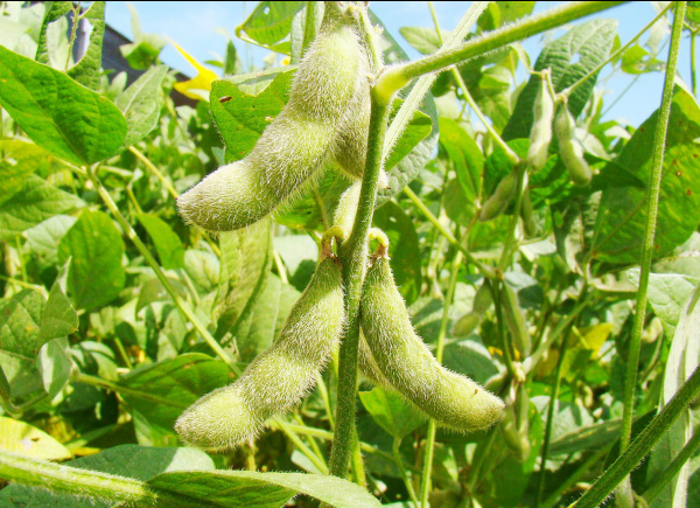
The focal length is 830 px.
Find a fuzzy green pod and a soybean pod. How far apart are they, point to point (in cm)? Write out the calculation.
Fuzzy green pod: at (287, 136), depth ≈ 15.0 cm
Soybean pod: at (273, 369), depth ≈ 15.8 cm
Difference in the image plane ≈ 4.4 cm
Depth difference = 15.8 - 15.0 = 0.8 cm
Total distance = √(difference in the image plane² + depth difference²) = √(4.4² + 0.8²) = 4.5 cm
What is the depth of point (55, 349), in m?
0.220
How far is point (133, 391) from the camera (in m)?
0.237
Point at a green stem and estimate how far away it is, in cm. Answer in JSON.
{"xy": [355, 286], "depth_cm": 16.2}
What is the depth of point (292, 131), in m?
0.151
